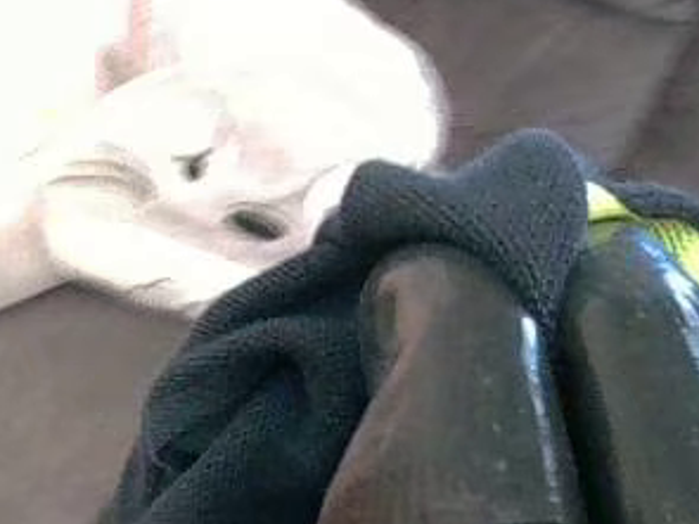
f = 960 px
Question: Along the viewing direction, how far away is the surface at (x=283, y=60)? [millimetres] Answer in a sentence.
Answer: From the lens, the surface at (x=283, y=60) is about 797 mm away.

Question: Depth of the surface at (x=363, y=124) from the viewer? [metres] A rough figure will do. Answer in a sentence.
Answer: From the lens, the surface at (x=363, y=124) is about 0.76 m away.

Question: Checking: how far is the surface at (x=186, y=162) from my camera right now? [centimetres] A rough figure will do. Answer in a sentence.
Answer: The surface at (x=186, y=162) has a depth from the camera of 76 cm.

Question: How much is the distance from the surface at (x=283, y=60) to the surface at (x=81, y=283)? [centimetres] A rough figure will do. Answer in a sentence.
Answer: The 3D distance between the surface at (x=283, y=60) and the surface at (x=81, y=283) comes to 26 cm.

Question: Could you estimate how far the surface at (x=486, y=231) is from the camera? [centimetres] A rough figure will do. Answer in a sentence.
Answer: Seen from the camera, the surface at (x=486, y=231) lies at a depth of 8 cm.

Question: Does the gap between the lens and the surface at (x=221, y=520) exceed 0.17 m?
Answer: no

